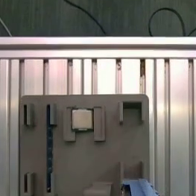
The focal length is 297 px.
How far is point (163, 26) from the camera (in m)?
1.336
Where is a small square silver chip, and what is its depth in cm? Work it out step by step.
Pixel: (83, 118)
Opposite edges: (71, 120), (92, 120)
Span in pixels = 92 - 71 = 21 px
True span: about 3.3 cm
Distance from the camera = focal length * true span / span in pixels = 297 * 3.3 / 21 = 46.7 cm
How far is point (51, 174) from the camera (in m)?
0.457
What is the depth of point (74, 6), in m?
1.331
